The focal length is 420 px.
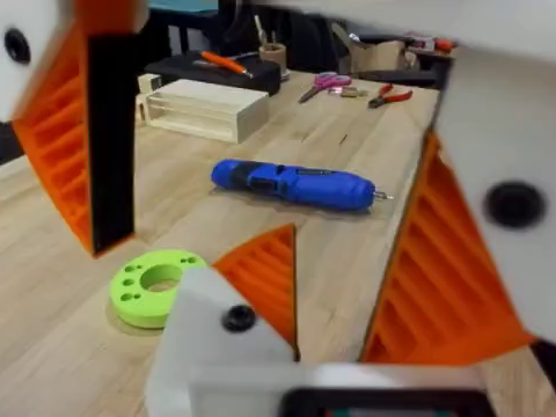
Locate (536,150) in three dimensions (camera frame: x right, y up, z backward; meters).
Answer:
(0.052, 0.012, -0.083)

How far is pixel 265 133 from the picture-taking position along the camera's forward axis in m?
0.716

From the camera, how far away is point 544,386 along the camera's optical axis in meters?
0.314

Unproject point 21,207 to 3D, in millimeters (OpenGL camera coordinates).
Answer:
(-313, 1, -524)

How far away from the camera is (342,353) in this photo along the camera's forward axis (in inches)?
13.41

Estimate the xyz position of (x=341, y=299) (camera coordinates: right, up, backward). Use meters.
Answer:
(0.059, -0.085, -0.392)

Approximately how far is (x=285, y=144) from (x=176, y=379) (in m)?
0.595

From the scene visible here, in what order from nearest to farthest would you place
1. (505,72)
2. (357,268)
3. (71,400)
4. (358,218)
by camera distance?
1. (505,72)
2. (71,400)
3. (357,268)
4. (358,218)

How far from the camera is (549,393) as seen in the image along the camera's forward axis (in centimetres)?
30.9

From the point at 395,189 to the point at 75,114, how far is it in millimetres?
460

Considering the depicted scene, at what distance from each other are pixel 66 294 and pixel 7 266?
0.282 feet

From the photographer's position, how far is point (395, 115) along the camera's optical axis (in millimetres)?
788

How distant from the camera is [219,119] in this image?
68.8 centimetres

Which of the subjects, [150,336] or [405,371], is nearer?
[405,371]

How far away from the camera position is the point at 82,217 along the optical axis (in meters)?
0.174

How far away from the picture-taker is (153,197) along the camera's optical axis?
54.3 centimetres

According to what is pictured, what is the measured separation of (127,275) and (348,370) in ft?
1.078

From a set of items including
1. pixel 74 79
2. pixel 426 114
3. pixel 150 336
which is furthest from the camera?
pixel 426 114

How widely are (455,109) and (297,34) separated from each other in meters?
1.607

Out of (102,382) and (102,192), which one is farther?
(102,382)

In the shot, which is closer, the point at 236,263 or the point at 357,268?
the point at 236,263

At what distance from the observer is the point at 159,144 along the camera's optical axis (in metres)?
0.680

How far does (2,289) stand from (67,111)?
0.321 metres
